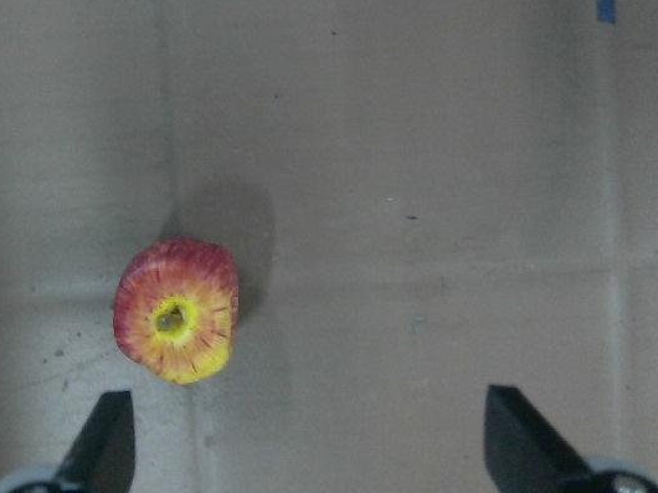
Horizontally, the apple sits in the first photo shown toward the left.
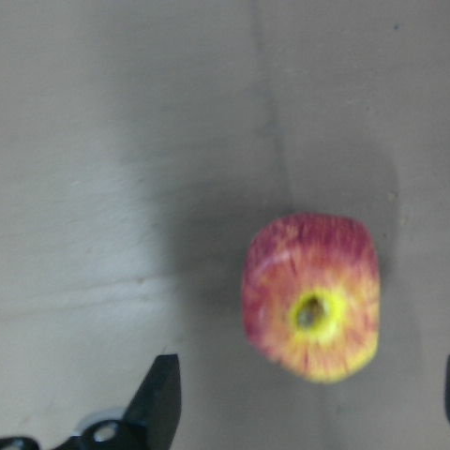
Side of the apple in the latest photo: right.
